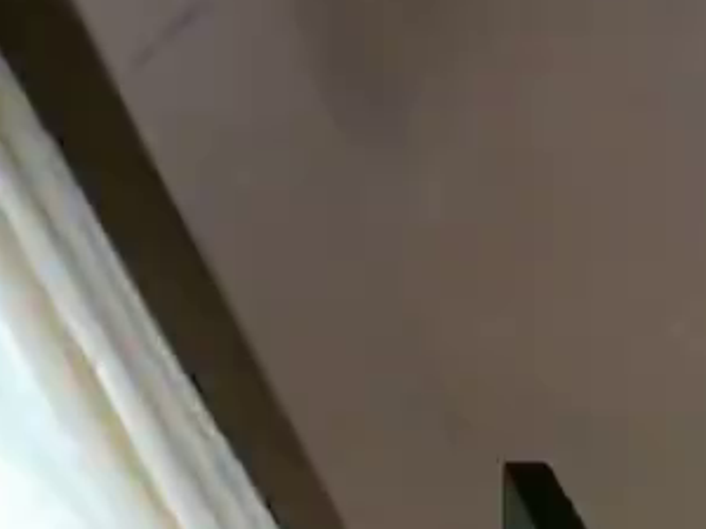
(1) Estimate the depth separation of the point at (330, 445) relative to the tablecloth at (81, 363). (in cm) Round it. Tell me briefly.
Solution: In this image, the point at (330, 445) is behind the tablecloth at (81, 363) by roughly 4 centimeters.
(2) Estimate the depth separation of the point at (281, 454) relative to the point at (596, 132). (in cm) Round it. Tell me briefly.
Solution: In this image, the point at (281, 454) is behind the point at (596, 132) by roughly 9 centimeters.
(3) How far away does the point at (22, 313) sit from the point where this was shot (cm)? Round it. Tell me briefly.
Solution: The distance from the camera to the point at (22, 313) is 20 centimeters.
